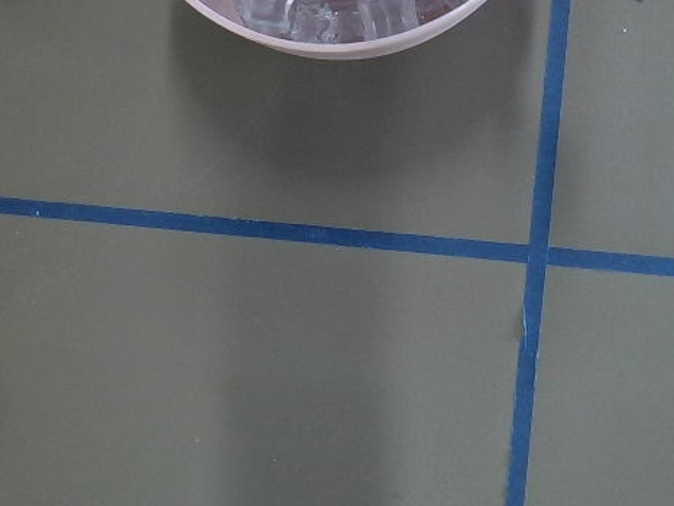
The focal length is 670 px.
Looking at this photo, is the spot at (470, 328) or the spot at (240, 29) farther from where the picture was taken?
the spot at (470, 328)
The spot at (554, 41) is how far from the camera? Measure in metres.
0.361 metres
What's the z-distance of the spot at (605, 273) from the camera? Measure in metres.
0.359 metres
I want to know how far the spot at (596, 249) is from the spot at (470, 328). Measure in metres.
0.080 metres
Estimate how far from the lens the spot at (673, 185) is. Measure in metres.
0.355 metres
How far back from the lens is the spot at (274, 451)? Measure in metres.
0.381 metres
